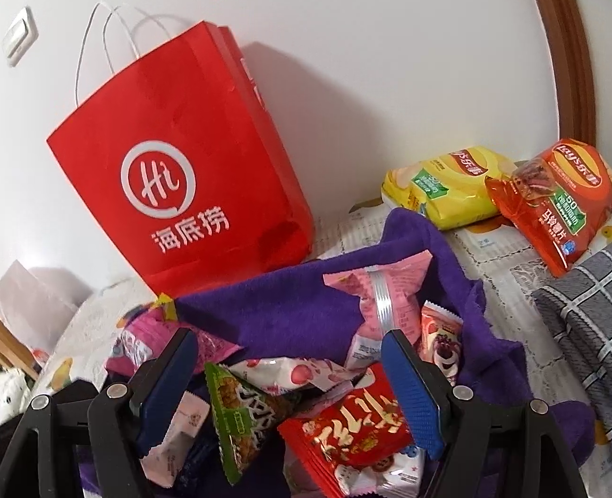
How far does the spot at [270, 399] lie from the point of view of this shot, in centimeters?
15.5 cm
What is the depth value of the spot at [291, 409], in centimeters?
16.2 cm
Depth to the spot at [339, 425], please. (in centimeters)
12.1 cm
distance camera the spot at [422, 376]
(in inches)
3.1 in
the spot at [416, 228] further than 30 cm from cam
no
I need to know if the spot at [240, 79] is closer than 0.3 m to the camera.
yes
